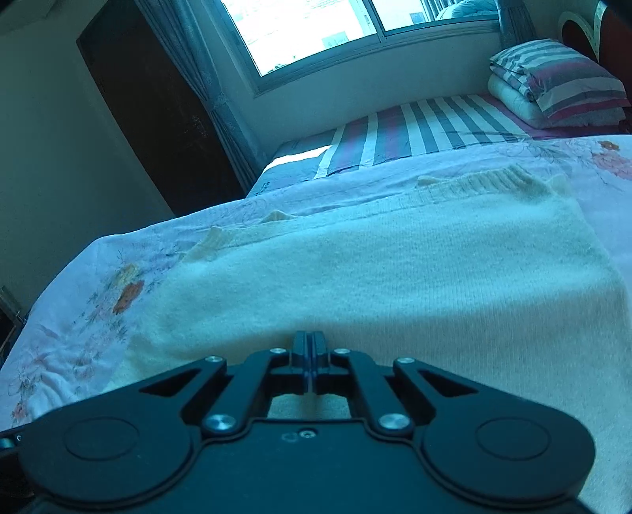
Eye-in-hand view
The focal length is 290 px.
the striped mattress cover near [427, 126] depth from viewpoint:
1.13 m
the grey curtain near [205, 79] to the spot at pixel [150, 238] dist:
1.47 m
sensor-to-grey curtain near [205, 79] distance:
1.42 m
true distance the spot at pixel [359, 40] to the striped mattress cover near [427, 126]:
0.74 m
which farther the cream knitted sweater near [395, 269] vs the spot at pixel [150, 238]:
The spot at pixel [150, 238]
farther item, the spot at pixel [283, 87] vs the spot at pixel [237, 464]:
The spot at pixel [283, 87]
